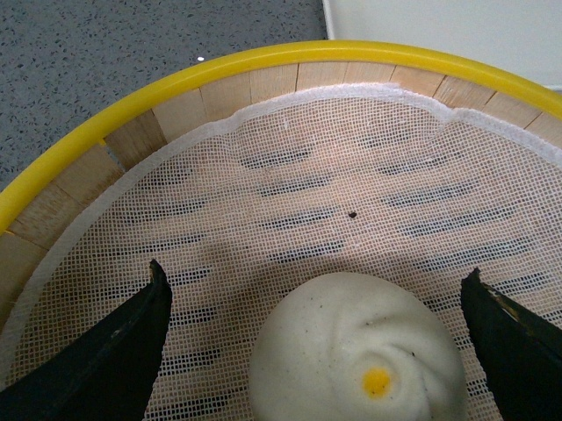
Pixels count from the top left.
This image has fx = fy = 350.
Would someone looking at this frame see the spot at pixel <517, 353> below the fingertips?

Yes.

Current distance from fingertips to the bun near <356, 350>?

~2.5 centimeters.

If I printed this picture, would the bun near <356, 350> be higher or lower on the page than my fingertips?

Lower.

